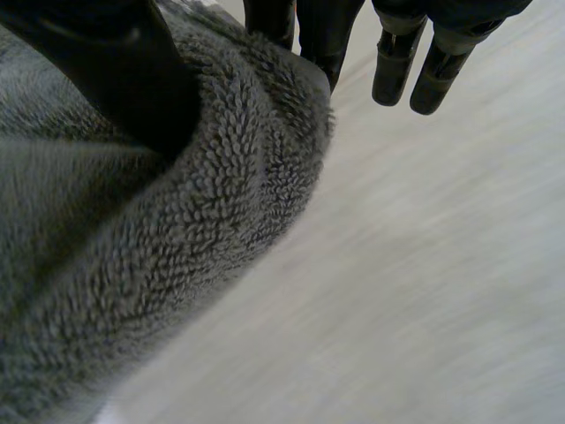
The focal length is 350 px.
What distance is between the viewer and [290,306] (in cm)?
56.3

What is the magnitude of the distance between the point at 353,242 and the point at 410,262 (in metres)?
0.096

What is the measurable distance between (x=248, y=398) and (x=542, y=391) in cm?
42.6

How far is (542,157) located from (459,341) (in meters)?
0.333

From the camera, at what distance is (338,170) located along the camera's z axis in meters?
0.612

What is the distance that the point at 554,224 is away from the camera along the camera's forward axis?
545 mm

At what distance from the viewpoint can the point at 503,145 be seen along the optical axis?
0.585 metres

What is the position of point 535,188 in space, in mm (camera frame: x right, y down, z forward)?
(417, -34, 562)

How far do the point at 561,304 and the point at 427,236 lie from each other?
21.3cm

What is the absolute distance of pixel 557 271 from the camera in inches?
20.79

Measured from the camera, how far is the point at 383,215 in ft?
1.910

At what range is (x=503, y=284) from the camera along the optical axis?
0.533m

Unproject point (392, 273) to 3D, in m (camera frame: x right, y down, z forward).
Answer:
(0.181, 0.103, 0.557)

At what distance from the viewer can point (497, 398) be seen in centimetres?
49.5

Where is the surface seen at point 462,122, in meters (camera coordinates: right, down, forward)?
(0.320, -0.152, 0.605)

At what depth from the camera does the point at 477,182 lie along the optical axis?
1.891 feet

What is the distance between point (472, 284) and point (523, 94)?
347 millimetres

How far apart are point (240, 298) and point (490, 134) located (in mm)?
508
